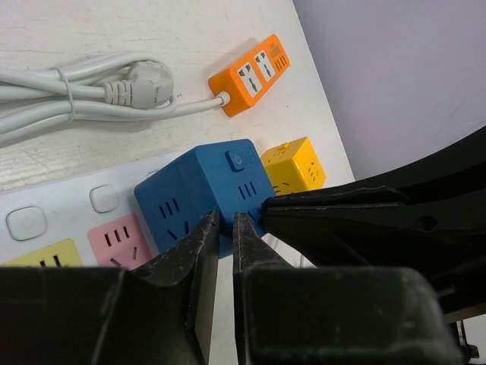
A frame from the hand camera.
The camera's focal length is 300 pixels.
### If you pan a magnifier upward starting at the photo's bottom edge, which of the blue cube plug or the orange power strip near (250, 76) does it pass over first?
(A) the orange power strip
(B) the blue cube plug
(B) the blue cube plug

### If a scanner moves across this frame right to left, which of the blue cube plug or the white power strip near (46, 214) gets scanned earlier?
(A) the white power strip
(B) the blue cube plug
(B) the blue cube plug

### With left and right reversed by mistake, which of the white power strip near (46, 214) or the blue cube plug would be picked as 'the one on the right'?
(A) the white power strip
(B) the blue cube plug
(A) the white power strip

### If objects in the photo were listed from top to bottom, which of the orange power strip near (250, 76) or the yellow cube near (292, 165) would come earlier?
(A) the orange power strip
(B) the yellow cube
(A) the orange power strip

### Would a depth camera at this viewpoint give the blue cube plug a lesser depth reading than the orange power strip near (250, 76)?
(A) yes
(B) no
(A) yes

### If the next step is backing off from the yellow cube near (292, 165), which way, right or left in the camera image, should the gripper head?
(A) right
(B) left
(B) left

